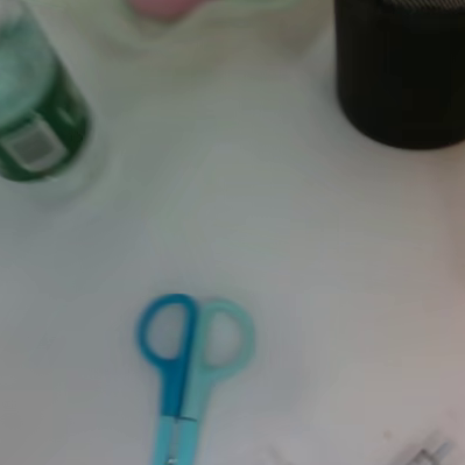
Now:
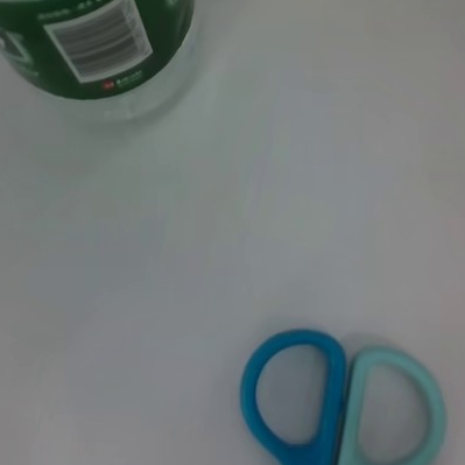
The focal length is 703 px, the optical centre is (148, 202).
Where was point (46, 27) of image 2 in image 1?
[0, 142]
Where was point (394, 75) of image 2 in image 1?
[215, 151]
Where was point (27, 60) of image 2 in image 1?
out of view
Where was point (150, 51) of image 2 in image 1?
[64, 151]
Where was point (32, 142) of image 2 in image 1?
[11, 217]
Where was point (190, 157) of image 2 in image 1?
[104, 213]
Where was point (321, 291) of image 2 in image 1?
[181, 277]
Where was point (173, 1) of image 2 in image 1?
[71, 124]
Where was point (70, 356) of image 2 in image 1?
[40, 336]
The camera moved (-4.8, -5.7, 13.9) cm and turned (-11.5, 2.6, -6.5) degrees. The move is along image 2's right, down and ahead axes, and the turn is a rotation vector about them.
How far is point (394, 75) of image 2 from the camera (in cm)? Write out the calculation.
Match in image 1: (215, 151)
Lens distortion: small
Without the rotation = (215, 151) rotated by (11.5, -2.6, 6.5) degrees = (198, 12)
Disparity in x = 198 - 394 = -196 px
Pixels from centre = 198 - 148 = 50 px
Depth = (focal length * move right - pixels from centre * move ahead) / disparity = (703 * (-4.8) - 50 * 13.9) / (-196) = (-3374.4 - 695) / (-196) = -4069.4 / (-196) = 20.8 cm
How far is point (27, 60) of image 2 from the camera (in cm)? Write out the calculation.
Match in image 1: out of view, so can't triangulate
Depth by eye ~ 17.6 cm
